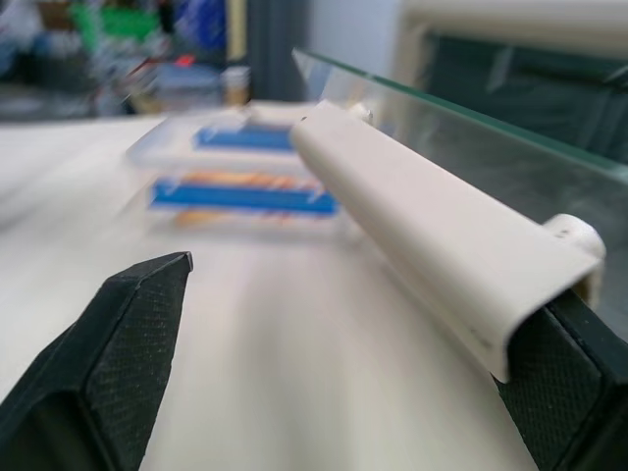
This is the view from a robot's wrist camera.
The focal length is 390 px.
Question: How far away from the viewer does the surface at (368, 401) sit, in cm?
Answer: The depth is 19.7 centimeters.

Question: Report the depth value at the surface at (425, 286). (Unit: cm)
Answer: Roughly 8.8 centimeters.

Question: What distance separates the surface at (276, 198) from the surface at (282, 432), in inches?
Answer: That's roughly 6.9 inches.

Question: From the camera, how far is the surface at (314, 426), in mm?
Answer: 185 millimeters or so.

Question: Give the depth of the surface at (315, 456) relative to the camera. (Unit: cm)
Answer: The surface at (315, 456) sits about 17.2 centimeters away.

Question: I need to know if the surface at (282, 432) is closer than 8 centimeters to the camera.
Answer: no

